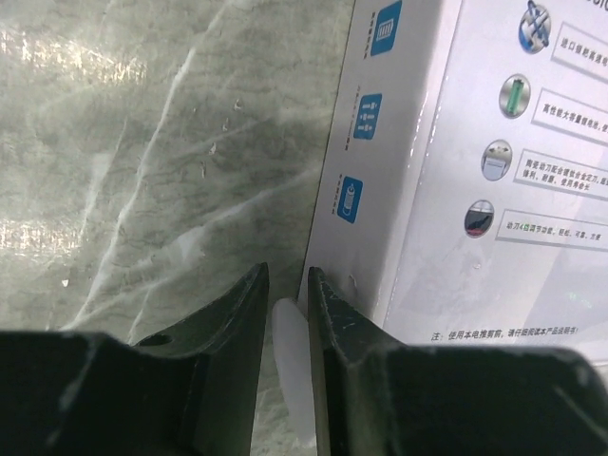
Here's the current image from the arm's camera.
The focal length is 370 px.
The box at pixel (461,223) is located 6.7 cm from the end effector's fingertips.
